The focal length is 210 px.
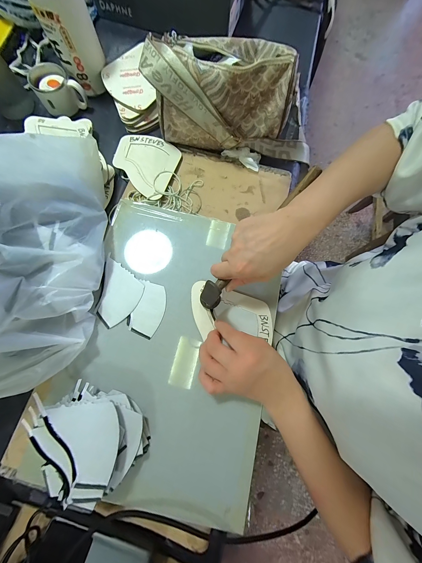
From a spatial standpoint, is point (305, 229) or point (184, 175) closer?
point (305, 229)

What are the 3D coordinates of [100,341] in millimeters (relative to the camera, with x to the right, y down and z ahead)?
(-157, 84, 303)

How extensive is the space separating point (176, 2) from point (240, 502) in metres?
0.853

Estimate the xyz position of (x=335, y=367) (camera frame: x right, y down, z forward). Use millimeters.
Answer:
(132, 91, 227)

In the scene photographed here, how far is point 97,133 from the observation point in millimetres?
431

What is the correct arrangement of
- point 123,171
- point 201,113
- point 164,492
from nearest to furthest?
point 164,492, point 201,113, point 123,171

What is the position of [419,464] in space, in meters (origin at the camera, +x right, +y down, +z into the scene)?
(0.149, 0.130, 0.153)

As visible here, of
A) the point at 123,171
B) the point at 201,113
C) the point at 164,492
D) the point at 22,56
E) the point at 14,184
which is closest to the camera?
the point at 14,184

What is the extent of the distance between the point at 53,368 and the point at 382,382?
1.158ft

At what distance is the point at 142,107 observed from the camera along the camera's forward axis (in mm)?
400

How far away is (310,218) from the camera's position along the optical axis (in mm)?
240

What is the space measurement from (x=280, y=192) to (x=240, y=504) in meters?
0.467

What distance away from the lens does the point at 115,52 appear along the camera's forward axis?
45.9cm

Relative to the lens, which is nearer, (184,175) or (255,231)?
(255,231)

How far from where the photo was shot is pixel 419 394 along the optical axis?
16.8 cm

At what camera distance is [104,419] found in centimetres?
24.9

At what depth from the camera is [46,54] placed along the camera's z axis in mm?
457

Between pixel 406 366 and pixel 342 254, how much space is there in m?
1.144

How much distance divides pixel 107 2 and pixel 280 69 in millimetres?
452

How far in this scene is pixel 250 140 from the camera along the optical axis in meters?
0.379

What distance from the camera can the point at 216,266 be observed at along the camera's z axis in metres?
0.274

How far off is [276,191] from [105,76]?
0.398 metres
